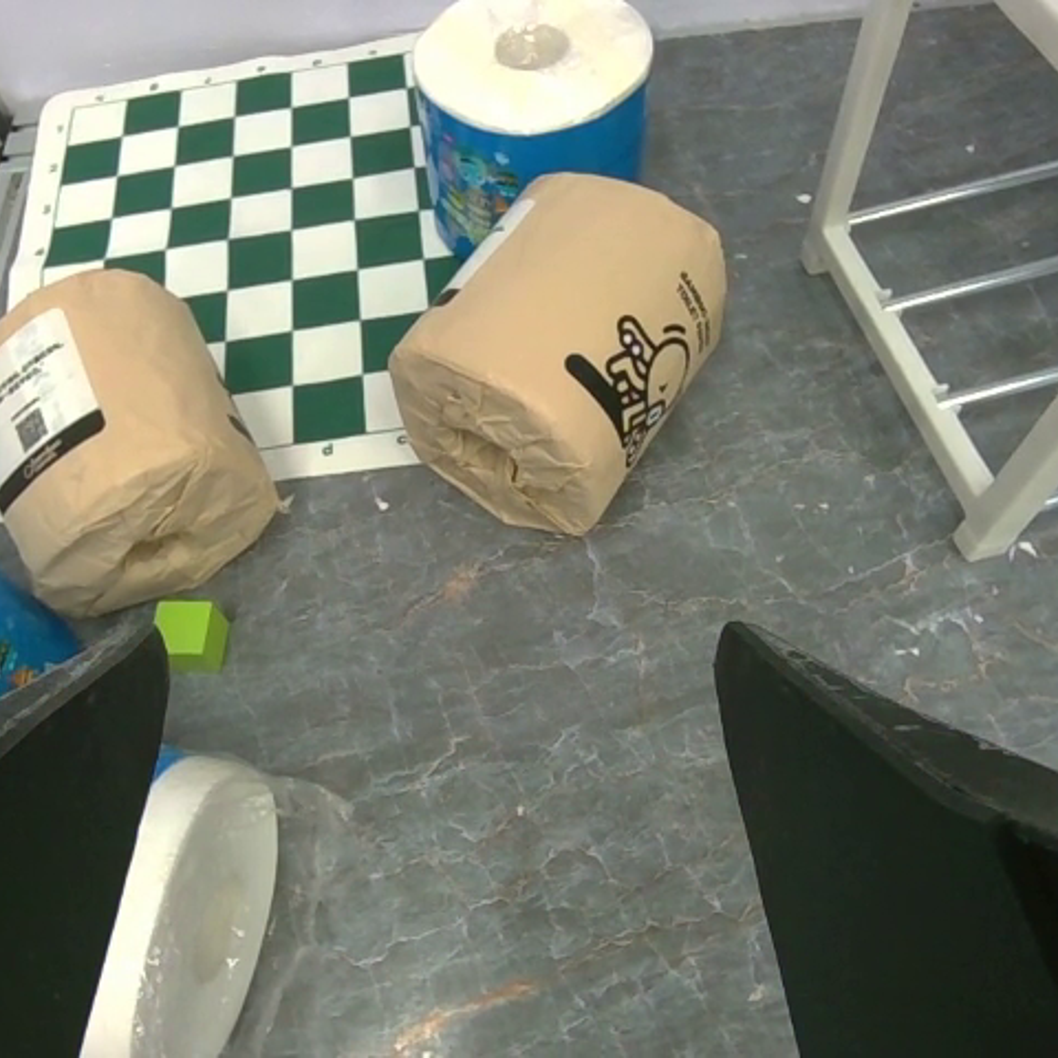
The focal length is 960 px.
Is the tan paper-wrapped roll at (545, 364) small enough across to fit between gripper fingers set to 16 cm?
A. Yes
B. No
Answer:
A.
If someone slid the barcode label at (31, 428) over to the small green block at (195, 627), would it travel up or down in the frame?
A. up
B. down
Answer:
B.
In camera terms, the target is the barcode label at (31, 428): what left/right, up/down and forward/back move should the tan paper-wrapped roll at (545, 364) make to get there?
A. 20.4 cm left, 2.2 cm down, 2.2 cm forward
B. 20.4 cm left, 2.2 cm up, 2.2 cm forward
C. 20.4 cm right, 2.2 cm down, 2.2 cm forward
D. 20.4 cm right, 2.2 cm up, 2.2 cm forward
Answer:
A.
